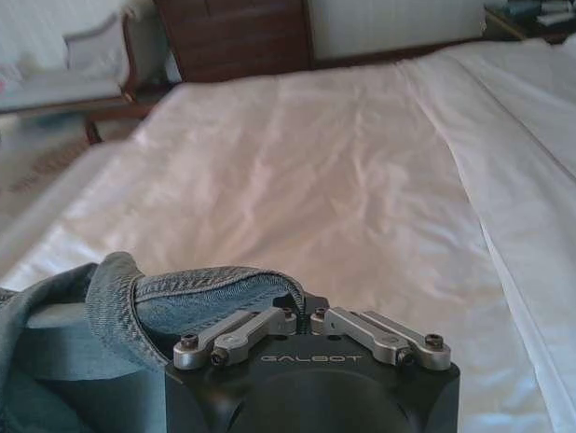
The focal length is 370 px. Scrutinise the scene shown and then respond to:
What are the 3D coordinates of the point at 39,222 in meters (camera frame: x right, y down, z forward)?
(-0.940, 0.023, 1.350)

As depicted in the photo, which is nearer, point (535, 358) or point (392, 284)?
point (535, 358)

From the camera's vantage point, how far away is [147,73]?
3052 mm

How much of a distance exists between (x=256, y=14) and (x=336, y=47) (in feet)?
2.919

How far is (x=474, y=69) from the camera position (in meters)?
1.188

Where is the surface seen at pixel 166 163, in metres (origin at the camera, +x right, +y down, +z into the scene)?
(-0.385, -0.167, 1.146)

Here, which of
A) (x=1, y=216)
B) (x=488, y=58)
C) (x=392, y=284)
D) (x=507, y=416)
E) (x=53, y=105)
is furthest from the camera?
(x=53, y=105)

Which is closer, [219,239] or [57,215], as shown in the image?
[219,239]

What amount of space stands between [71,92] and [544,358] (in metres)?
3.582

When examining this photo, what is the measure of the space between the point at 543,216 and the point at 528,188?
81 millimetres

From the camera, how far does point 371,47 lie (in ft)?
10.925

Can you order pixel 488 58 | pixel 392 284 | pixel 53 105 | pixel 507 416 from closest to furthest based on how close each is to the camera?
pixel 507 416, pixel 392 284, pixel 488 58, pixel 53 105

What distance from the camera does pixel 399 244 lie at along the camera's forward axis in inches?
28.51

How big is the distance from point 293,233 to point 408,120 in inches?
23.23

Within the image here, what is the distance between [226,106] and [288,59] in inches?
70.47

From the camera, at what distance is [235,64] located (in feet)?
9.903

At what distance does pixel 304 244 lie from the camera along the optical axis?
0.773 meters

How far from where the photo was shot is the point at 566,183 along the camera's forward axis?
0.696 m

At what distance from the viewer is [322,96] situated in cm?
136.5

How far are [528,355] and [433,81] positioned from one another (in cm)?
100.1

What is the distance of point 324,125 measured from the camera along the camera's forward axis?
1187mm

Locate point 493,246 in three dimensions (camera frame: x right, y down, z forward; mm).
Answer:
(371, 55, 661)

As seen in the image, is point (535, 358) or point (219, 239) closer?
point (535, 358)
